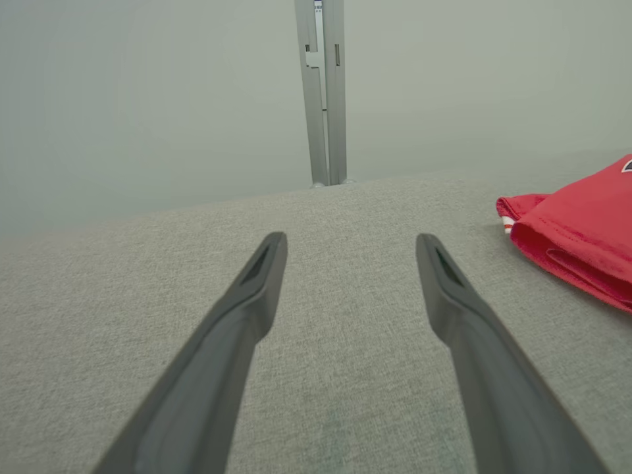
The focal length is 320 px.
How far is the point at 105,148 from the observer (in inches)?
23.31

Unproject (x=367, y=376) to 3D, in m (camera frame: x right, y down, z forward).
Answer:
(0.027, 0.073, 0.168)

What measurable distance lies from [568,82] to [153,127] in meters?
0.887

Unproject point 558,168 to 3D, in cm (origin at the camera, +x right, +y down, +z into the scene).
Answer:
(30.4, -8.6, 37.2)

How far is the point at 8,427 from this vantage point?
16.5 centimetres

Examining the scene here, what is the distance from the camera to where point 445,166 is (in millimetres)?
730

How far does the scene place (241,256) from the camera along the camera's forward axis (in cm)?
26.3

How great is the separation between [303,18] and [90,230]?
0.464 meters

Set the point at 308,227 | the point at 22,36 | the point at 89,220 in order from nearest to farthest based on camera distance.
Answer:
the point at 308,227 → the point at 22,36 → the point at 89,220

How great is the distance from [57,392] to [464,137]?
2.538ft

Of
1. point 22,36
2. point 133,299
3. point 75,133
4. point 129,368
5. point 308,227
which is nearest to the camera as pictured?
point 129,368

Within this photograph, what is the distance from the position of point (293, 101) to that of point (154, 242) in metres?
0.414

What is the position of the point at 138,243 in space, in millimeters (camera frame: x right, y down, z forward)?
(-160, 6, 299)

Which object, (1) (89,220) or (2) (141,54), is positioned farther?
(1) (89,220)

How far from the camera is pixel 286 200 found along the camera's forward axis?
35.5 cm

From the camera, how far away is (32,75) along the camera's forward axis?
511mm

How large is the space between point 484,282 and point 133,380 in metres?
0.223

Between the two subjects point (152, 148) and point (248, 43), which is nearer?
point (248, 43)

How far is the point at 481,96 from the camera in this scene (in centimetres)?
65.2

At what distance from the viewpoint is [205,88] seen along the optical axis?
56.5cm

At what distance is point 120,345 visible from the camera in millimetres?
201

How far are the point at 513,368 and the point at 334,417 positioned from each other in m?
0.112

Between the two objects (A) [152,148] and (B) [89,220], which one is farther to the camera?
(B) [89,220]
